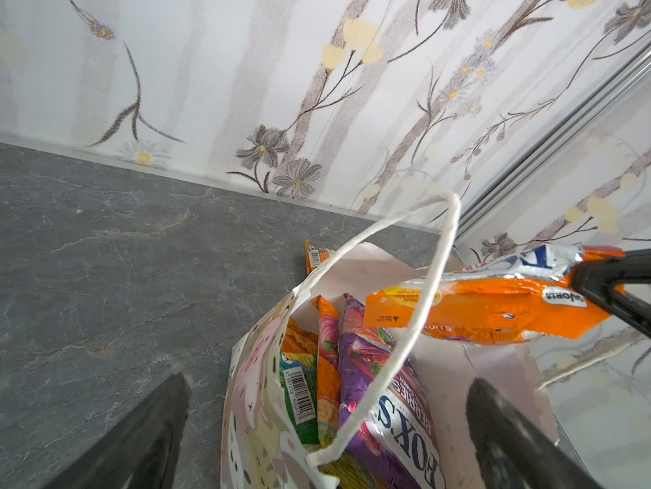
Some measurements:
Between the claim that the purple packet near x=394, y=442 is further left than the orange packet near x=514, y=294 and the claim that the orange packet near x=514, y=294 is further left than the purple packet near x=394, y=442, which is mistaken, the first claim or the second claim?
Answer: the second claim
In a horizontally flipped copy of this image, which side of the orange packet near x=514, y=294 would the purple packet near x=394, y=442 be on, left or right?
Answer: right
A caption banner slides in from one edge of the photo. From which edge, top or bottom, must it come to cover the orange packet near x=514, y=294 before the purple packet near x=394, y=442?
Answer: top
